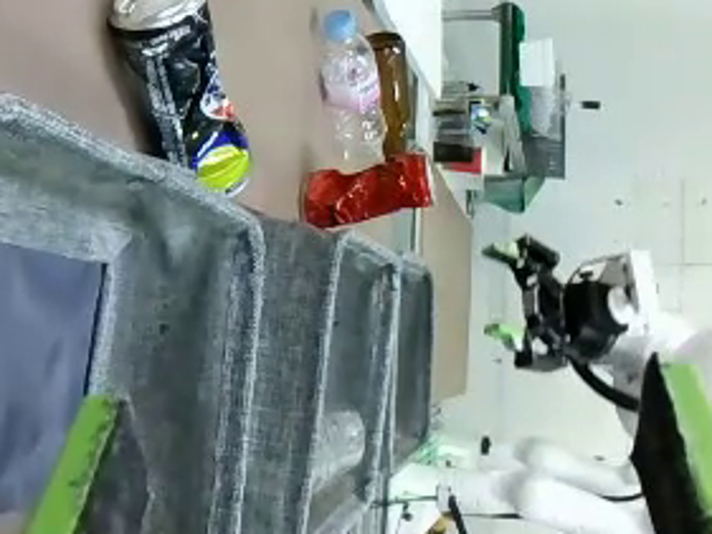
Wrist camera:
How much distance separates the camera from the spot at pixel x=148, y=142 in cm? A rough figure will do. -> 52 cm
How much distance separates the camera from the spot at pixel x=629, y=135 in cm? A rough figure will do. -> 373 cm
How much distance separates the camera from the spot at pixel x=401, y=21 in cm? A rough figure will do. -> 141 cm
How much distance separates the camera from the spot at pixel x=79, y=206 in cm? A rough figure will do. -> 43 cm
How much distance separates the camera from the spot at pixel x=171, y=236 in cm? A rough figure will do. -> 47 cm
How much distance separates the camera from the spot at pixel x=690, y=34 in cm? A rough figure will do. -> 367 cm
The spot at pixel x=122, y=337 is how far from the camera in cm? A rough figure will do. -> 48 cm
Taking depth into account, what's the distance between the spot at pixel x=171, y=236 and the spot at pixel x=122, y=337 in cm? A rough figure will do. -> 6 cm
